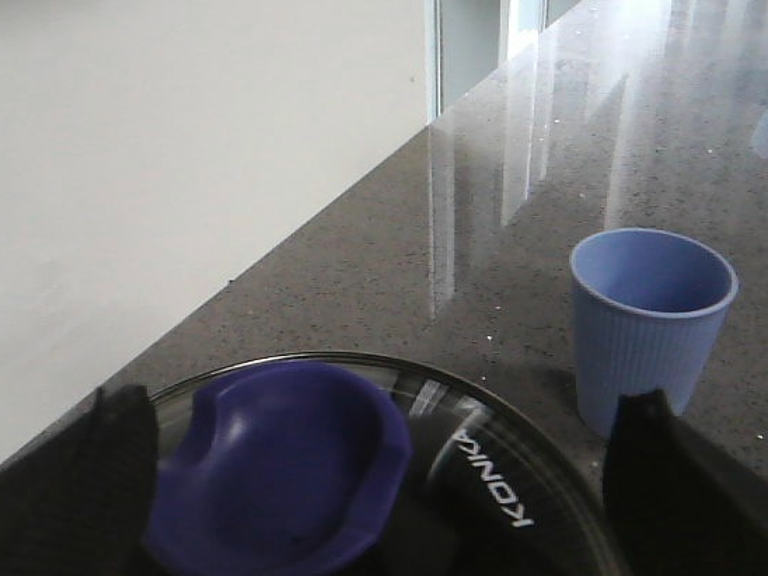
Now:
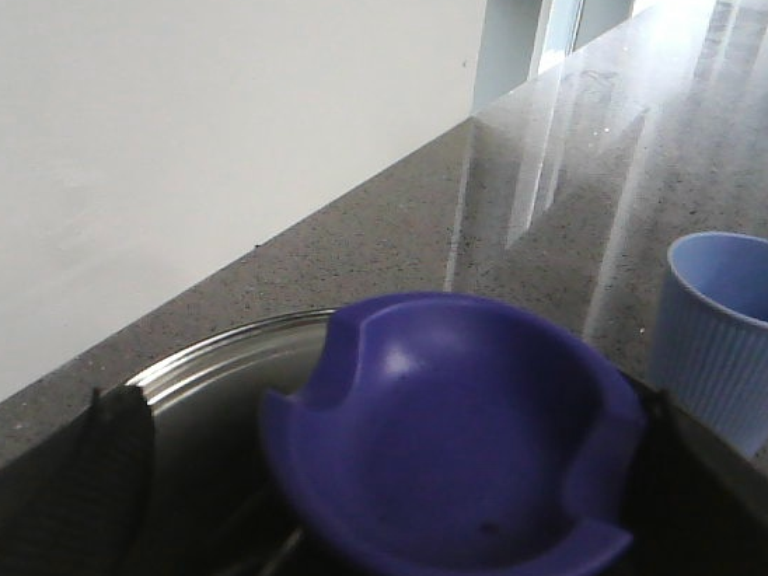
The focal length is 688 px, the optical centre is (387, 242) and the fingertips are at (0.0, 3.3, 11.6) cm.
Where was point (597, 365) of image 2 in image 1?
[385, 410]
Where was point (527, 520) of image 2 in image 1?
[321, 528]
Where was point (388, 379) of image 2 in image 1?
[236, 438]
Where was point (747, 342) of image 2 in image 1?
[639, 329]
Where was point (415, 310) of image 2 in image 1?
[256, 382]
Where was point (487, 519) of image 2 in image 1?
[295, 533]
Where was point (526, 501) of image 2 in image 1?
[324, 514]
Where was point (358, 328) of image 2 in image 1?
[215, 401]
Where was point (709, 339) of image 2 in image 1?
[609, 330]
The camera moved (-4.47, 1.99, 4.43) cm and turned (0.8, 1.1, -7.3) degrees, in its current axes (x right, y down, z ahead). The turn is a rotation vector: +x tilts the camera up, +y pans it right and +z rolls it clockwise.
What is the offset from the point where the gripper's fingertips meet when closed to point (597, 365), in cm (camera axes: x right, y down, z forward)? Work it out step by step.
Same point in image 1: (385, 410)
Lens distortion: small
Without the rotation = (385, 410) rotated by (-0.8, -1.1, 7.3) degrees = (350, 418)
Disparity in x = 350 - 597 = -247 px
Pixels from centre = 350 - 387 = -37 px
Depth = (focal length * move right - pixels from centre * move ahead) / disparity = (688 * (-4.47) - (-37) * 4.43) / (-247) = (-3075.36 - (-163.91)) / (-247) = -2911.45 / (-247) = 11.8 cm
Right of the camera = (x - centre x) * depth / focal length = (597 - 387) * 11.8 / 688 = 3.6 cm
Down from the camera = (y - centre y) * depth / focal length = (365 - 242) * 11.8 / 688 = 2.1 cm
Offset = (right, down, depth) - fingertips = (3.6, 2.1, 11.8) - (0.0, 3.3, 11.6) = (3.6, -1.2, 0.2) cm
Between the fingers? maybe
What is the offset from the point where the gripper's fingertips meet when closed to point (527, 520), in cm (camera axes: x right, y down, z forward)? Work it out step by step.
Same point in image 1: (321, 528)
Lens distortion: small
Without the rotation = (321, 528) rotated by (-0.8, -1.1, 7.3) degrees = (270, 528)
Disparity in x = 270 - 527 = -257 px
Pixels from centre = 270 - 387 = -117 px
Depth = (focal length * move right - pixels from centre * move ahead) / disparity = (688 * (-4.47) - (-117) * 4.43) / (-257) = (-3075.36 - (-518.31)) / (-257) = -2557.05 / (-257) = 9.9 cm
Right of the camera = (x - centre x) * depth / focal length = (527 - 387) * 9.9 / 688 = 2.0 cm
Down from the camera = (y - centre y) * depth / focal length = (520 - 242) * 9.9 / 688 = 4.0 cm
Offset = (right, down, depth) - fingertips = (2.0, 4.0, 9.9) - (0.0, 3.3, 11.6) = (2.0, 0.7, -1.7) cm
Between the fingers? maybe
